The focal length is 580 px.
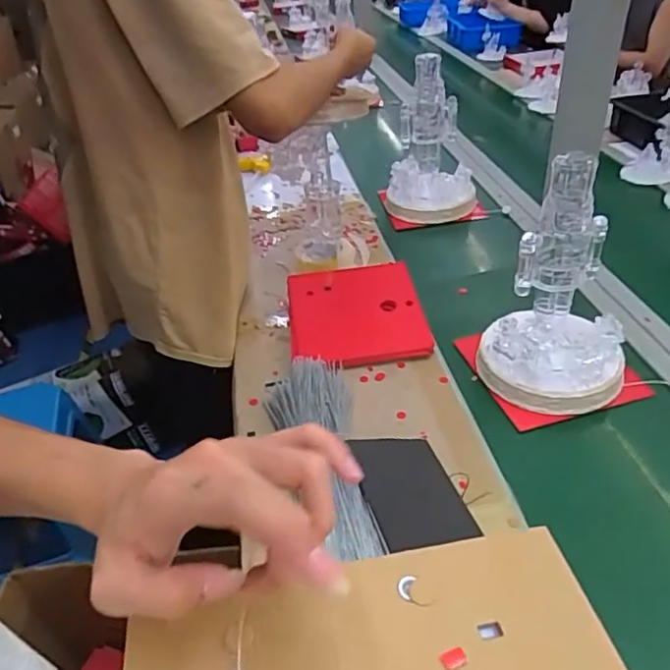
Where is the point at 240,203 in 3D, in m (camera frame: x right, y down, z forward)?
(-0.153, -0.211, 0.933)

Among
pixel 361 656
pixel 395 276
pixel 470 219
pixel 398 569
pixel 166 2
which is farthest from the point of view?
pixel 470 219

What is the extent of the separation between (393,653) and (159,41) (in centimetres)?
71.6

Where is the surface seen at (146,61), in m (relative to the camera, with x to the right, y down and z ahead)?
(-0.239, -0.347, 0.736)

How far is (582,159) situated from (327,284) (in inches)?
18.91

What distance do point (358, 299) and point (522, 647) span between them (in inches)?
30.86

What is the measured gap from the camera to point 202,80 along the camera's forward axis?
2.357ft

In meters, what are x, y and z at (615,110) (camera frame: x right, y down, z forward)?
(0.775, -0.620, 1.603)

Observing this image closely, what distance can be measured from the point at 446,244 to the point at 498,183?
25.7 centimetres

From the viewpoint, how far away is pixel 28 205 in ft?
7.919

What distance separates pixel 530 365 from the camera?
2.631ft

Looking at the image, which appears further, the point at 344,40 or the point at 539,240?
the point at 344,40

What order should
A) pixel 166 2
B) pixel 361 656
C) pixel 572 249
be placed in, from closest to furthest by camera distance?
pixel 361 656 < pixel 166 2 < pixel 572 249

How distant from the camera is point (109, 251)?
932mm

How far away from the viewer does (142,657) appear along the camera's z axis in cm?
26.4

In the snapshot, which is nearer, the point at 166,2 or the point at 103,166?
the point at 166,2

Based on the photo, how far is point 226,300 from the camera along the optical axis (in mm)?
921

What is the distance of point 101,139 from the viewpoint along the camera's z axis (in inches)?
31.61

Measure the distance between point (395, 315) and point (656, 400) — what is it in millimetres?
415

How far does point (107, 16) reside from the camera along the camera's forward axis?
2.351ft

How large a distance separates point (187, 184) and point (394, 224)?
62.0 centimetres

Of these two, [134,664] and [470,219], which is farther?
[470,219]

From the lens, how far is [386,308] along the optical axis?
1.007m
